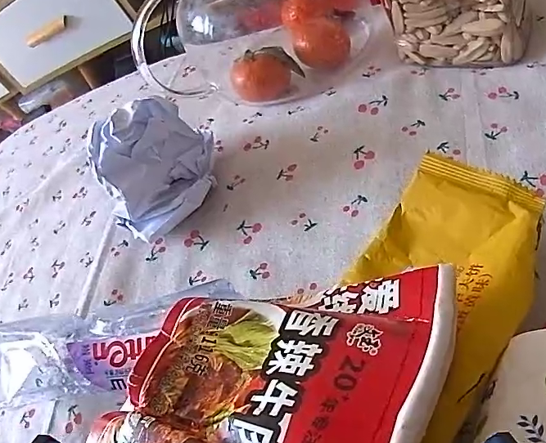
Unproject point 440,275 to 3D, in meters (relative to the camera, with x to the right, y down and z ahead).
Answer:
(0.050, 0.015, 0.146)

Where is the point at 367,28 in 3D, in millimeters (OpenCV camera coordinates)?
(66, -140, 338)

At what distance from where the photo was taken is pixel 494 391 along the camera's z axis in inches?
5.36

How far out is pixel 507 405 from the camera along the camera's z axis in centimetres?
12.6

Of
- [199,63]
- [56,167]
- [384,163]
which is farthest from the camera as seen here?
[56,167]

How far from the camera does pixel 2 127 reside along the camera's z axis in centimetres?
133.7

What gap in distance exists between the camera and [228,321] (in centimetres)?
15.0

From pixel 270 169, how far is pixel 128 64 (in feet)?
2.768

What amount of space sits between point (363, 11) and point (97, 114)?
269 millimetres

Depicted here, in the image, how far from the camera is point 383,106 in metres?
0.302

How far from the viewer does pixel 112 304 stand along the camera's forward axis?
298mm

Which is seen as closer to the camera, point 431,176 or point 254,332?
point 254,332

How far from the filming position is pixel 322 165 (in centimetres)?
29.5

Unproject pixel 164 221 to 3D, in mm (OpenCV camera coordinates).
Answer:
(-64, -1, 295)

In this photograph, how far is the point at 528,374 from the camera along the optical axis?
129mm

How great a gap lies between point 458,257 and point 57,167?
0.379 metres

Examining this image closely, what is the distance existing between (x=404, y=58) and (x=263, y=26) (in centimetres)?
9.5

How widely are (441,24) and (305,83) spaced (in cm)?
10.3

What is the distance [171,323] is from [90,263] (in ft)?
0.657

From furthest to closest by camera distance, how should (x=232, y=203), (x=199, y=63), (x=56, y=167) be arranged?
(x=56, y=167) → (x=199, y=63) → (x=232, y=203)

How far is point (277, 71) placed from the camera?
1.107 feet

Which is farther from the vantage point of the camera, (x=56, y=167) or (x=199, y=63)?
(x=56, y=167)
